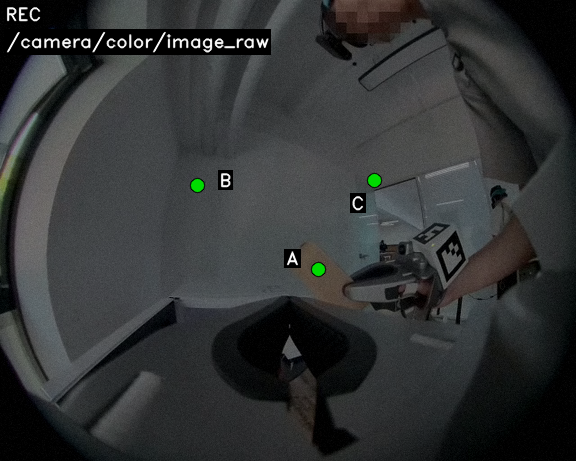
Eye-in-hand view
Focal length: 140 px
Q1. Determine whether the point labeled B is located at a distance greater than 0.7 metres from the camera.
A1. Yes

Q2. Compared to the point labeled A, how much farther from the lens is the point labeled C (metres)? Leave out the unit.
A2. 2.22

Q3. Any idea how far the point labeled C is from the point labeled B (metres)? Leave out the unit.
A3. 3.02

